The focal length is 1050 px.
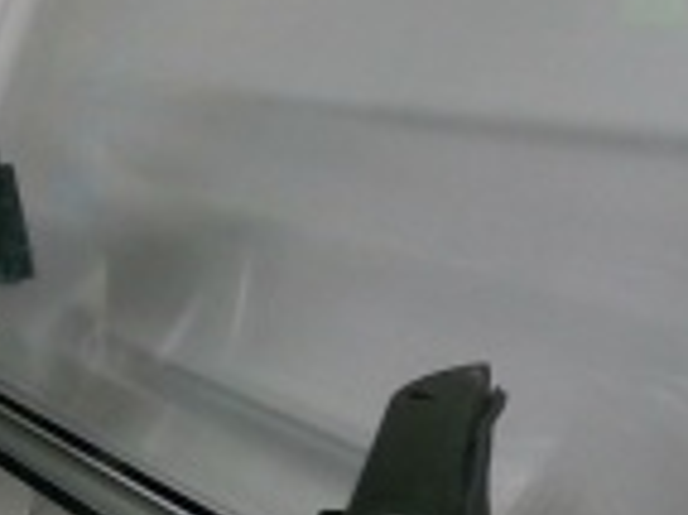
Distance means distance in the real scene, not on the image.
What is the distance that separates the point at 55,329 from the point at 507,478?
15.4 centimetres

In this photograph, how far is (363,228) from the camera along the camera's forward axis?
0.744 ft

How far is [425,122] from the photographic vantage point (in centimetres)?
23.4

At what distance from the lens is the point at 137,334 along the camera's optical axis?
25.8 centimetres

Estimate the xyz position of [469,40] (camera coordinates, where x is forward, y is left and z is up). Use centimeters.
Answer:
(24.3, -2.9, 4.9)

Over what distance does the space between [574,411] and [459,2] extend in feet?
0.399

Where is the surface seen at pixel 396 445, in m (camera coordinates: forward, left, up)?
(0.085, -0.004, -0.015)

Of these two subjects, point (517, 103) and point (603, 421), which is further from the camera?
point (517, 103)

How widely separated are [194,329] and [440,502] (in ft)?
0.569

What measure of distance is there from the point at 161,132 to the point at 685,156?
167 mm

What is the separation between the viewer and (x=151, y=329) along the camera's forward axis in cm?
25.5

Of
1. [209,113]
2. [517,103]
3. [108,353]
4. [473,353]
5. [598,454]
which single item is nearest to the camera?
[598,454]

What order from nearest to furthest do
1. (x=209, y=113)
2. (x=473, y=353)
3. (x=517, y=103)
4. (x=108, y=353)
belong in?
(x=473, y=353)
(x=517, y=103)
(x=108, y=353)
(x=209, y=113)

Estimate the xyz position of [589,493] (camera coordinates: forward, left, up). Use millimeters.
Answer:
(155, -38, -36)

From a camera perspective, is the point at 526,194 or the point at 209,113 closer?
the point at 526,194

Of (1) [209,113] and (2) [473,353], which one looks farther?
(1) [209,113]

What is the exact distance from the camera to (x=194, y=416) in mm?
226

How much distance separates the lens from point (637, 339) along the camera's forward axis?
0.166 m

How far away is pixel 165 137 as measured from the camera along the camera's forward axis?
303mm

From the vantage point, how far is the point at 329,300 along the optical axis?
8.69 inches

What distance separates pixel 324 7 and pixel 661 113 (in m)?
0.123

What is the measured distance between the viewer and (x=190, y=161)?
0.288 metres

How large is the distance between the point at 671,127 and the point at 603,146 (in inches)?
0.54
